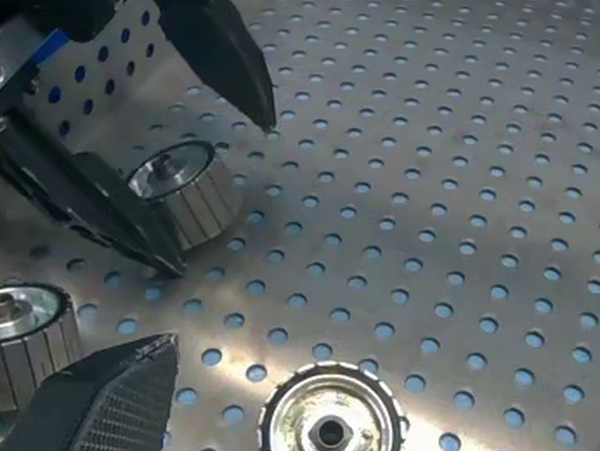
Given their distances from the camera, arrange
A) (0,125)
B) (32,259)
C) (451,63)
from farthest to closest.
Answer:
(451,63) > (32,259) > (0,125)

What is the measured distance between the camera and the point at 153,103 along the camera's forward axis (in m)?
0.32

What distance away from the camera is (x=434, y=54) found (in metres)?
0.35

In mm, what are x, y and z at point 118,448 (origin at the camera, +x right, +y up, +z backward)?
(-21, -26, -78)

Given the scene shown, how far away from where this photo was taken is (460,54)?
351 millimetres

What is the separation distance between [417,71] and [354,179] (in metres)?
0.09

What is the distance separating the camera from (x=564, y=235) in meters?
0.26

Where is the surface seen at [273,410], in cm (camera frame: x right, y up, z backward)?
(-0.7, -4.8, -17.7)

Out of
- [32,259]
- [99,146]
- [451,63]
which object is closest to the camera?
[32,259]

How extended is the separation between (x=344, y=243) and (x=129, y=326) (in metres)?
0.08

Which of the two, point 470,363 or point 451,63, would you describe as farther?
point 451,63

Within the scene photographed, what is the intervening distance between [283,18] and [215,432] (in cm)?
23.8

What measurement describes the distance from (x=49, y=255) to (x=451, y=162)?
16.4cm

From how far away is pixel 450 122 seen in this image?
0.31 metres

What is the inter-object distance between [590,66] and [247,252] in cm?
20.9

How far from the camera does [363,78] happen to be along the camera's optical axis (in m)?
0.33

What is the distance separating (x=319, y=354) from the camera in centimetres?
22.7

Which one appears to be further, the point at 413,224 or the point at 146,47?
the point at 146,47

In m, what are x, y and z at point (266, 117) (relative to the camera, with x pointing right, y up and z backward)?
(-0.013, 0.042, -0.277)

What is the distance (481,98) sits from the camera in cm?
32.6

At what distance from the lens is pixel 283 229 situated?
264 millimetres

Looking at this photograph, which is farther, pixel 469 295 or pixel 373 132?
pixel 373 132

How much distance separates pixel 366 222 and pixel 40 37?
12.9 centimetres
